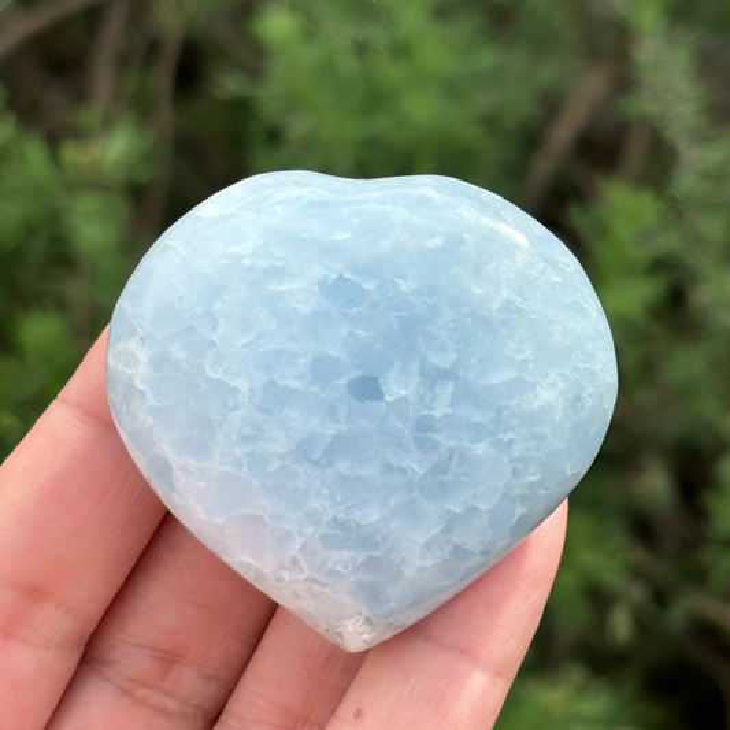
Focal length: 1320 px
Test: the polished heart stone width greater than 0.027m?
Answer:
yep
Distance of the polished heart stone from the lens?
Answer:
About 0.158m from the camera.
